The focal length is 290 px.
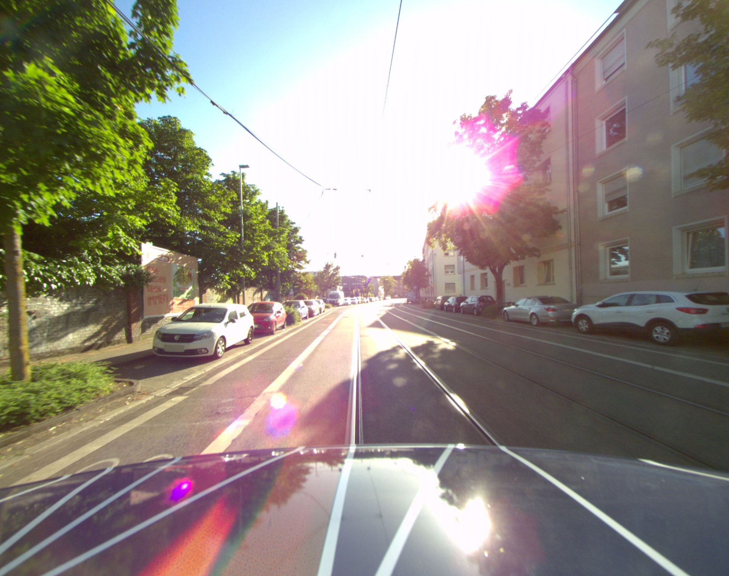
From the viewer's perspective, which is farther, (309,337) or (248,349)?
(309,337)

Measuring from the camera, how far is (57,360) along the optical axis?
7052 mm

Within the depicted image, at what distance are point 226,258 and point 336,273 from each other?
93.5ft

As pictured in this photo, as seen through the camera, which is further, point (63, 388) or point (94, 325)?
point (94, 325)

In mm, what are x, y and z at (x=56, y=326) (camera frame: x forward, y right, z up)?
(7120, -7945, -1000)

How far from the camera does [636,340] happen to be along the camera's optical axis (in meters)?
9.62

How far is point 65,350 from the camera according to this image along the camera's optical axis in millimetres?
7269

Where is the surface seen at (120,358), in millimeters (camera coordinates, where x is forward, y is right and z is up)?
(7815, -6875, -1985)

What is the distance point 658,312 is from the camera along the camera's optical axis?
875 cm

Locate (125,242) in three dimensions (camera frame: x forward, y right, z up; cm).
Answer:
(862, -731, 137)

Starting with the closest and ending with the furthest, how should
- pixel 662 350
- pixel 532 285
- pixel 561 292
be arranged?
pixel 662 350 < pixel 561 292 < pixel 532 285

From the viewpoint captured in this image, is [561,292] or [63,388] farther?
[561,292]

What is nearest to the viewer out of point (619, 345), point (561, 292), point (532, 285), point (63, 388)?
point (63, 388)

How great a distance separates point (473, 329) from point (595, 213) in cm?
870

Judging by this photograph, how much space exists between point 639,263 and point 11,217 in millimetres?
19184

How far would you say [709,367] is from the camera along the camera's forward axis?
6934mm

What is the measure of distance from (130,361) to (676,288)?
742 inches

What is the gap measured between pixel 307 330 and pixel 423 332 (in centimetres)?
612

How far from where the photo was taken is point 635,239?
13.3 meters

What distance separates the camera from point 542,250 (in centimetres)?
1954

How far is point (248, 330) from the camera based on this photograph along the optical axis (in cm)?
1029

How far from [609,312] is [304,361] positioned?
10382 millimetres

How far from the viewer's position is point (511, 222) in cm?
1720
